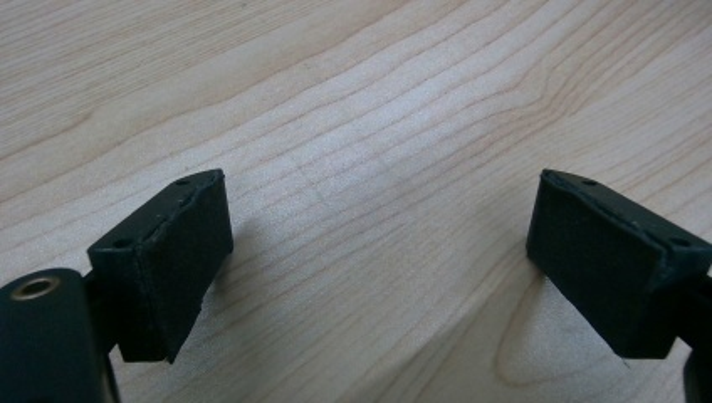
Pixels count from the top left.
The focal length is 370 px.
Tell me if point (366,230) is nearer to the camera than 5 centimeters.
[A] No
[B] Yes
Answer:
A
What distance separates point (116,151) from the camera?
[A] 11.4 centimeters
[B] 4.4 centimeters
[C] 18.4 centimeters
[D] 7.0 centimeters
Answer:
A
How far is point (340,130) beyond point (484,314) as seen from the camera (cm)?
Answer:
2.2 centimeters.
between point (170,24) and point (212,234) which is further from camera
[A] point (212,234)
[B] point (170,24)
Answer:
B
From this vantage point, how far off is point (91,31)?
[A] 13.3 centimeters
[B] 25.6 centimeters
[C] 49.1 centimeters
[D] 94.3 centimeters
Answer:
A
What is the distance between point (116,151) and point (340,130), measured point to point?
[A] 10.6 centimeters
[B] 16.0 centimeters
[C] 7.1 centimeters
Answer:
C
